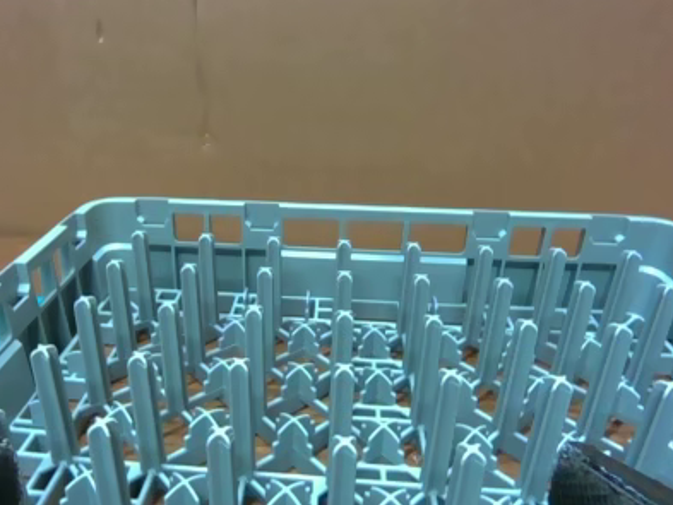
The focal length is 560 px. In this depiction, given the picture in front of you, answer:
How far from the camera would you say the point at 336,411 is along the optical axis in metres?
0.29

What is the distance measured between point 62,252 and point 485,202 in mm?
419

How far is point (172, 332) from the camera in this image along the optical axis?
34.7cm

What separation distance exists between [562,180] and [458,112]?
13.1 centimetres

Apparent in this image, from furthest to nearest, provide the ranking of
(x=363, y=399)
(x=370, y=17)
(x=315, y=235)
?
(x=315, y=235)
(x=370, y=17)
(x=363, y=399)

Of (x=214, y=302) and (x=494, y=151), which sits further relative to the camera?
(x=494, y=151)

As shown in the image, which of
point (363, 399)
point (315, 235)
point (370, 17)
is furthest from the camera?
point (315, 235)

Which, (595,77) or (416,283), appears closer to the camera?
(416,283)

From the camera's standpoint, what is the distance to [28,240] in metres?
0.63

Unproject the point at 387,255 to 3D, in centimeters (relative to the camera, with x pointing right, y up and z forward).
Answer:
(4.2, -0.3, 47.8)

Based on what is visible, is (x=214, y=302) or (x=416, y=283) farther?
(x=214, y=302)

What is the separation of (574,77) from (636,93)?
61mm

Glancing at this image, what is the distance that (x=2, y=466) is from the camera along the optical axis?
0.278 feet

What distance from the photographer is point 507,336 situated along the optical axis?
44.3 cm

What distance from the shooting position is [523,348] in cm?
34.4

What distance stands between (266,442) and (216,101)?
360 mm

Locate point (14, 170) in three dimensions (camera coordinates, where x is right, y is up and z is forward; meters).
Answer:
(-0.369, 0.095, 0.604)

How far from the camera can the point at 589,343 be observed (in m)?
0.43

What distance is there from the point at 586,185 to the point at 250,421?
0.45 meters

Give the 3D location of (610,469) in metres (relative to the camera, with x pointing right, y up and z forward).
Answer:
(0.039, -0.032, 0.083)

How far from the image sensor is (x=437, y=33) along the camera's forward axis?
0.54m

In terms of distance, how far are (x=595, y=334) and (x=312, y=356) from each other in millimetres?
237

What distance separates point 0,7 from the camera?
20.91 inches
